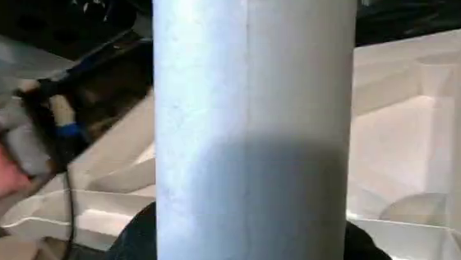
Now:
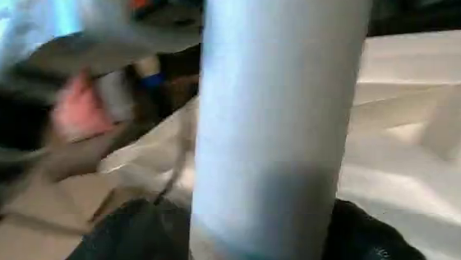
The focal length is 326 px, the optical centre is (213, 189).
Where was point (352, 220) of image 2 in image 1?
on the gripper
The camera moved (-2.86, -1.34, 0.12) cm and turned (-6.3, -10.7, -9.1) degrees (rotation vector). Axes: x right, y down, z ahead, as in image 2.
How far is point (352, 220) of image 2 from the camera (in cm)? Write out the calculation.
Match in image 1: it moves with the camera, so can't triangulate
Depth by eye ≈ 8.2 cm
